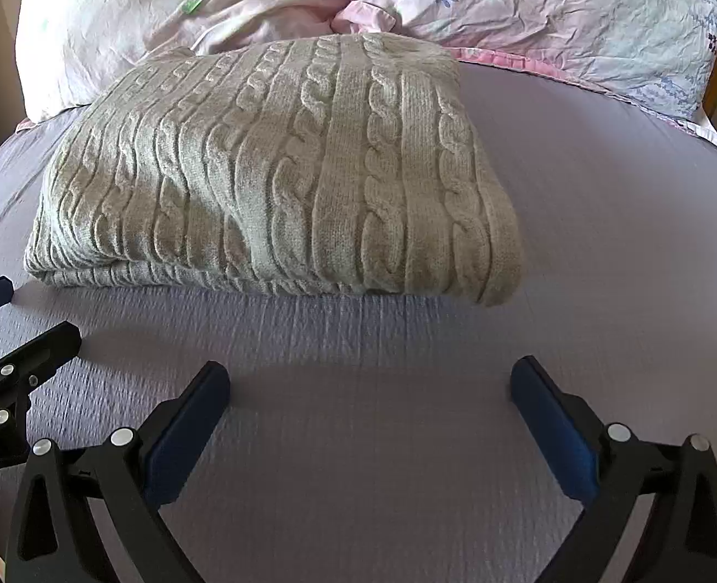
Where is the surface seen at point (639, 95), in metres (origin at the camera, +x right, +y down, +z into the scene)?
(0.264, -0.179, 0.191)

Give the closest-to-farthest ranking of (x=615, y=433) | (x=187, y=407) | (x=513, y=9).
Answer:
(x=615, y=433) < (x=187, y=407) < (x=513, y=9)

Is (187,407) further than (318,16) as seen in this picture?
No

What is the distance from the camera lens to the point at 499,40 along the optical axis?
0.655 ft

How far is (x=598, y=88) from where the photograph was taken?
0.204 meters

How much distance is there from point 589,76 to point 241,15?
0.985 feet

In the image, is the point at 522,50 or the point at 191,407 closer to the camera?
the point at 191,407

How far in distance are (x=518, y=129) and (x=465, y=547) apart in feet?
0.668

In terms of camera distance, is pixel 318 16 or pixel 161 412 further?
pixel 318 16

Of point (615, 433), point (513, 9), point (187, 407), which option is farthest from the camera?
point (513, 9)

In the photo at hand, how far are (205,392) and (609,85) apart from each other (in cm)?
36.3

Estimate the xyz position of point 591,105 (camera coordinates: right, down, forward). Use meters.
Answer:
(0.186, -0.145, 0.191)

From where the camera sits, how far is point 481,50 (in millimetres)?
213

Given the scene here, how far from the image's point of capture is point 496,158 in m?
0.151

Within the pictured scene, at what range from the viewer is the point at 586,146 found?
0.161m

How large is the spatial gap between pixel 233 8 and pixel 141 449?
0.932 ft

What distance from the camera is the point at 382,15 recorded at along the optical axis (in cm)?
20.0

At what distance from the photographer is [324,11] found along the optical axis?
201mm

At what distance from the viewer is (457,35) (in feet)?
0.674

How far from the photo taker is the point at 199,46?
0.193 meters

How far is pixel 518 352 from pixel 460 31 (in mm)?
249

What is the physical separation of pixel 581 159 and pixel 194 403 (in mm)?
217

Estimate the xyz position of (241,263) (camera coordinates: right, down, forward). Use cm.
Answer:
(-3.3, -0.7, 9.0)
